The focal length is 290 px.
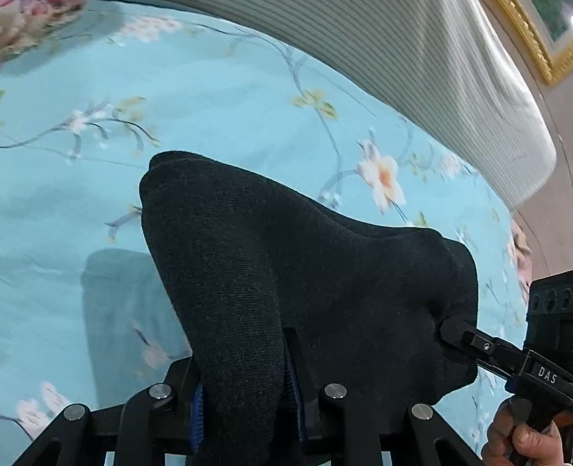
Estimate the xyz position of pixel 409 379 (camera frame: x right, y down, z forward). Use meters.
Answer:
(0.084, 0.092, 0.160)

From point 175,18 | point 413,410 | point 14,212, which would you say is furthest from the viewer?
point 175,18

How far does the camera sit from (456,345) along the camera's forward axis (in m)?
0.174

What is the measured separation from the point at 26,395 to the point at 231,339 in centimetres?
16.6

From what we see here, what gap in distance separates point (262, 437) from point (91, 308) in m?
0.155

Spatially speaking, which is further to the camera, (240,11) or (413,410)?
(240,11)

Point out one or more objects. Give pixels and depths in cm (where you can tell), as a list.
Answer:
- ribbed white headboard [347, 25]: 34.2 cm
- blue floral bedsheet [18, 237]: 14.5 cm
- black knit pants [291, 284]

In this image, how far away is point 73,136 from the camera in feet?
0.643

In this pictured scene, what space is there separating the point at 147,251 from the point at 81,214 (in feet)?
0.206

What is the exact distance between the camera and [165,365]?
176 mm

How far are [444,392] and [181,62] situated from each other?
409 mm

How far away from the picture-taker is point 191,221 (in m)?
0.100

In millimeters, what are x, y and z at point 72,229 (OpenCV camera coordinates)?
(-158, -6, 173)

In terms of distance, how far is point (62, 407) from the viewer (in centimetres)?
11.9

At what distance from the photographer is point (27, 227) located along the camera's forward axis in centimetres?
15.2

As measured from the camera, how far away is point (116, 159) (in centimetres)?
21.4

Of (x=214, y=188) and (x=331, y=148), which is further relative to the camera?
(x=331, y=148)

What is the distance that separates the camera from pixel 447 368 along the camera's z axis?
17.3 cm
